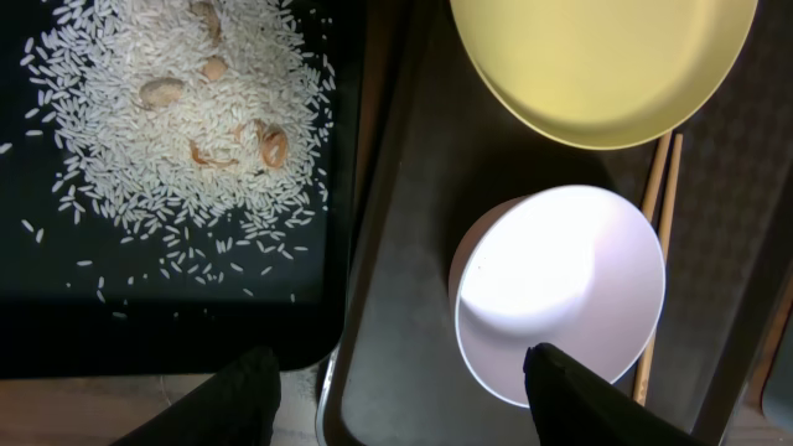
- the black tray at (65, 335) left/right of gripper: left
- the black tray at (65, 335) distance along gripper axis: 7.8cm
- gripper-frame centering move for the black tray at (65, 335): 16.1cm left and 6.1cm down
